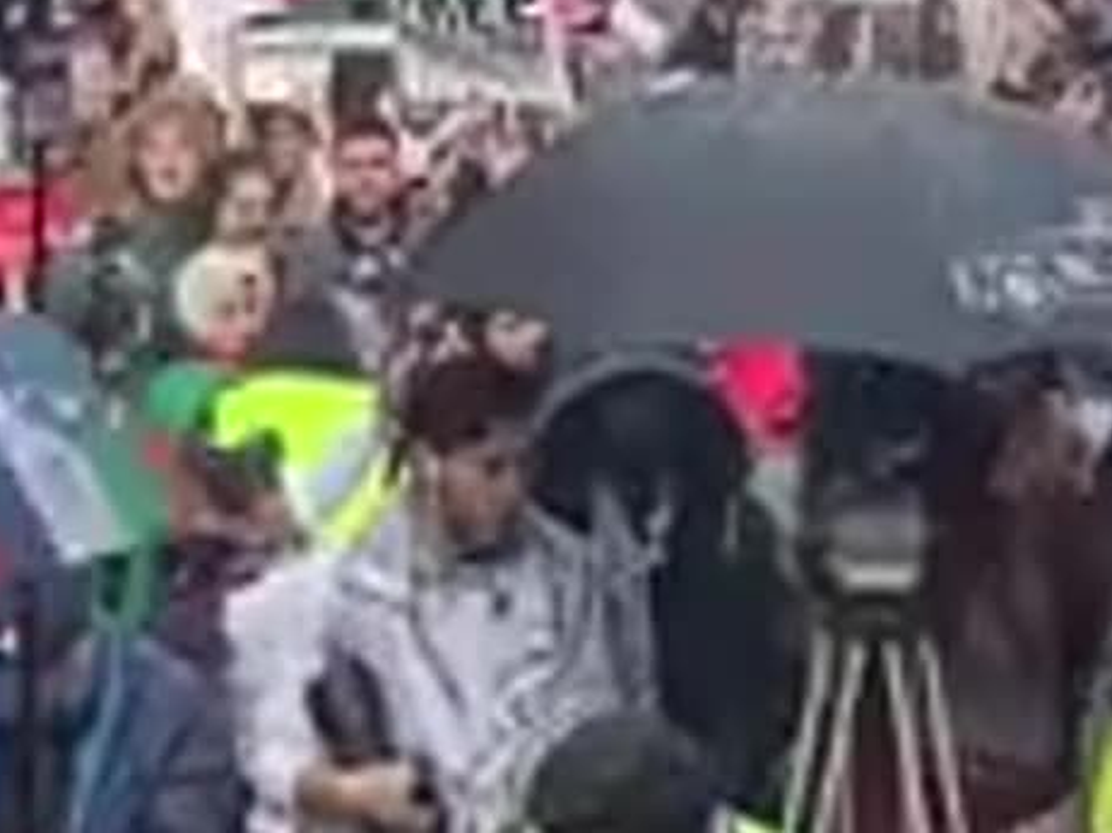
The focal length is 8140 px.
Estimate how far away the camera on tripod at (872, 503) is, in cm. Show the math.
Edge pixels: (879, 358), (859, 611)
True span ≈ 28.1 cm
Span in the image = √((879 − 859)² + (611 − 358)²) = 254 px
Distance from the camera = focal length × true span ÷ span in the image = 8140 × 28.1 ÷ 254 = 900.5 cm
